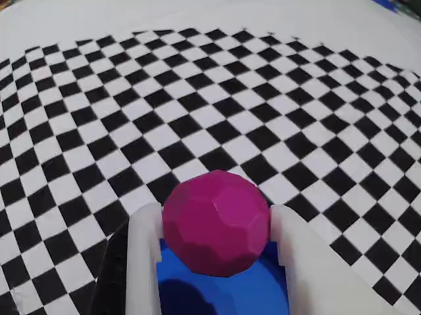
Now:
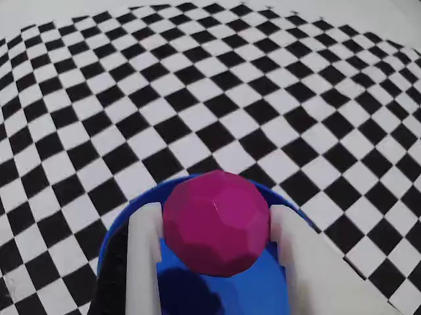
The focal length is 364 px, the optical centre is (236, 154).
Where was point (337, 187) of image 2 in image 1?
[336, 209]
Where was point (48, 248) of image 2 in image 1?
[55, 265]
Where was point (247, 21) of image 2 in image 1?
[249, 48]
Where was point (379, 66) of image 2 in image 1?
[378, 90]
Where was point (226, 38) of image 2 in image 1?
[228, 65]
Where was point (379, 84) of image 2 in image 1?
[378, 108]
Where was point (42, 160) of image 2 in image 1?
[48, 181]
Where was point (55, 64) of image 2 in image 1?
[60, 87]
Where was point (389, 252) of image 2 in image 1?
[386, 271]
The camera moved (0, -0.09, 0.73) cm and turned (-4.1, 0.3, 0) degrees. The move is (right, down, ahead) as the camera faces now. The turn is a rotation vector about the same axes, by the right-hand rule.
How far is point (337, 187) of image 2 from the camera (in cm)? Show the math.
In image 1: (336, 209)
Lens distortion: too large to triangulate
Estimated depth ~ 22.1 cm
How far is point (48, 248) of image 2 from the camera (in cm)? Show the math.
In image 1: (55, 265)
Lens distortion: too large to triangulate
Estimated depth ~ 17.6 cm
